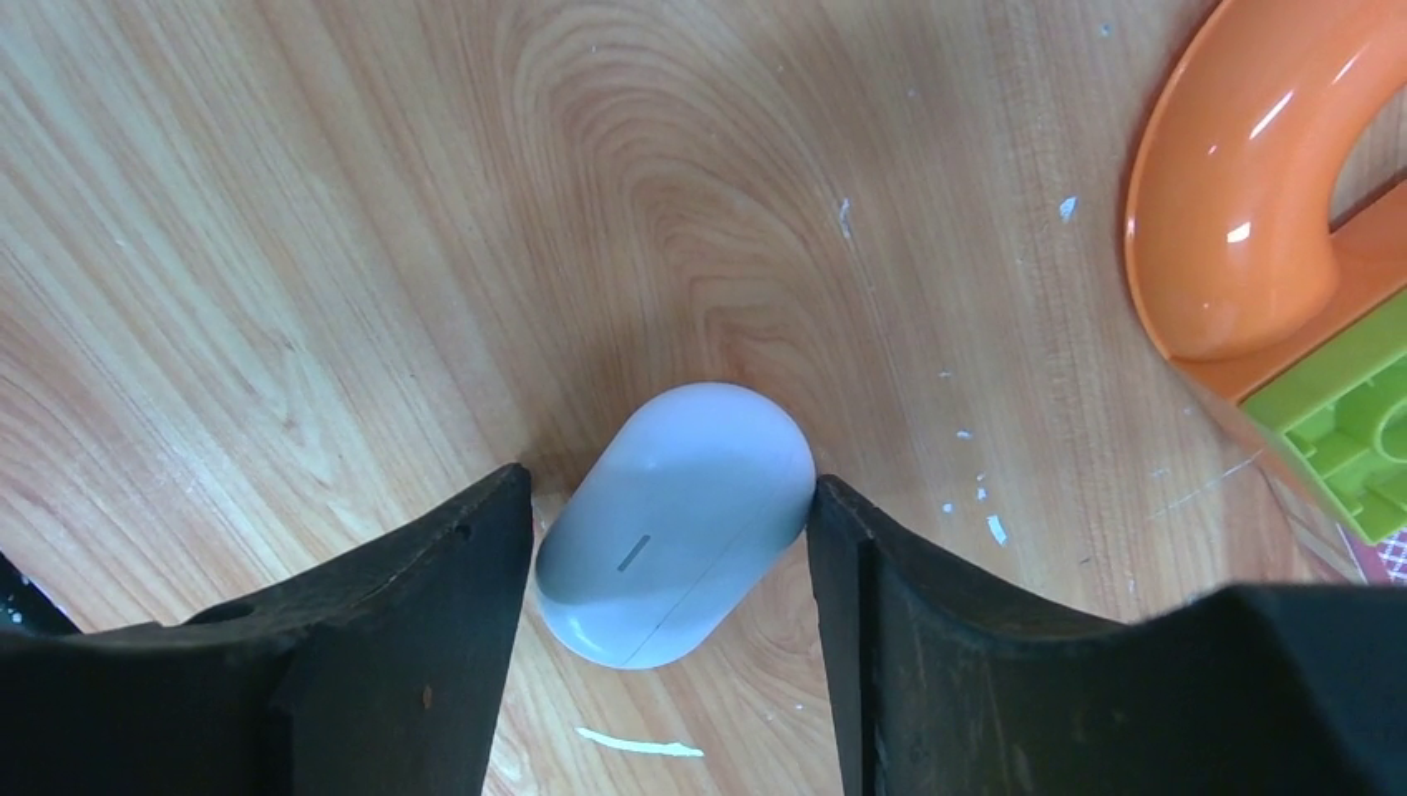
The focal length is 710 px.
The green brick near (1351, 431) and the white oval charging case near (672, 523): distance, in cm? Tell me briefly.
About 11.0cm apart.
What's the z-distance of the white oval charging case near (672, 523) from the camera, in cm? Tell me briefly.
Estimated at 12.7cm.
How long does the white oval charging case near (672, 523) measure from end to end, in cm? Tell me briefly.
close to 6.1cm
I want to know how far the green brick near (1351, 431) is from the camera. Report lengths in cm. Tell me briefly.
Maybe 11.2cm.
